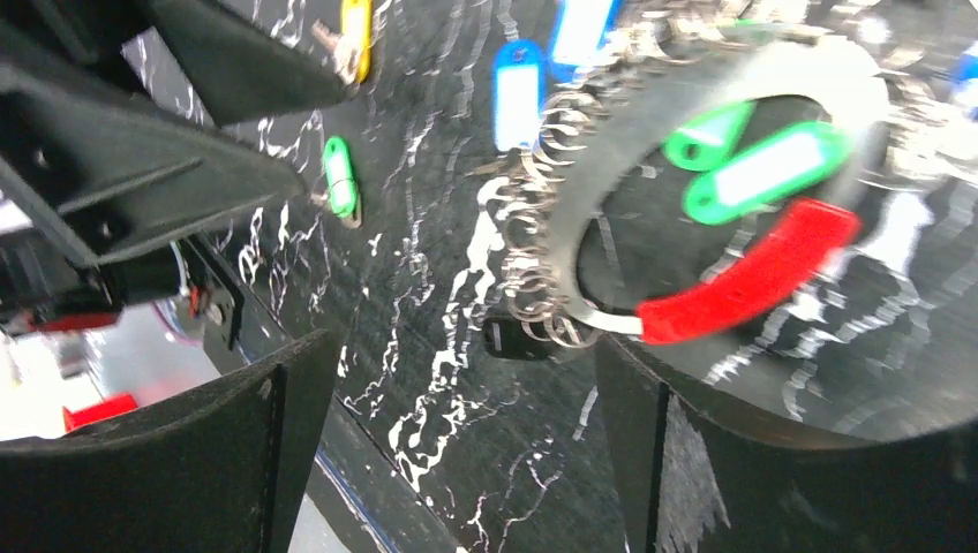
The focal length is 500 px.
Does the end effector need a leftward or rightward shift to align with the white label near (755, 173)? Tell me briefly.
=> Confirmed: right.
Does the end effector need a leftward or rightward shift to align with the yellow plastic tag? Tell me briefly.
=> Confirmed: left.
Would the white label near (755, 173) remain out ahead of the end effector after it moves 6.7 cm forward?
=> Nope.
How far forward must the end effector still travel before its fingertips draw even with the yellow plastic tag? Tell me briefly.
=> 19.9 cm.
